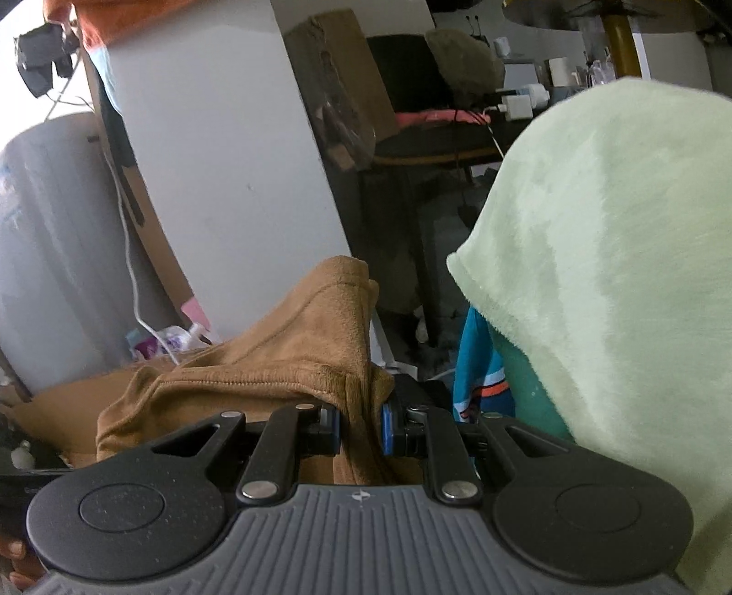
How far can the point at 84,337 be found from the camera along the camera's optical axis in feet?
1.853

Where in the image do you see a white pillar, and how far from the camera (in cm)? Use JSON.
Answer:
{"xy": [220, 183], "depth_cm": 40.2}

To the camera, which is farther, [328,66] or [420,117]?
[420,117]

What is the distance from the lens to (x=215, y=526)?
0.044 metres

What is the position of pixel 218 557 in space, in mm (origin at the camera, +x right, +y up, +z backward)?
(-22, -37, -37)

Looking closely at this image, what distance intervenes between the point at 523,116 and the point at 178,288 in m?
0.890

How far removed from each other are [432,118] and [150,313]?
80.3cm

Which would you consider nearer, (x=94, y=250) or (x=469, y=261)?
(x=469, y=261)

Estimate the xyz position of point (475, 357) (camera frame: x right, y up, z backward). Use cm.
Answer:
(8.1, -3.5, -23.6)

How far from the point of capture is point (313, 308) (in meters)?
0.142

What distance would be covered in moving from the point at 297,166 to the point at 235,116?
4.30 inches

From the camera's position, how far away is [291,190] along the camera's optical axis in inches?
16.61

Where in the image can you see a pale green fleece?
(618, 284)

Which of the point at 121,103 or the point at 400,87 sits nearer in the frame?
the point at 121,103

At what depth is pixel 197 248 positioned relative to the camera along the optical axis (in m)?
0.439

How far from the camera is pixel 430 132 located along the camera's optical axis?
0.534 m

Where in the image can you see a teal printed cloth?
(481, 366)

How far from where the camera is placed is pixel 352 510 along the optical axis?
0.052 m

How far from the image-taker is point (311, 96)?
445 millimetres

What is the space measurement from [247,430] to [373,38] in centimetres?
107.3
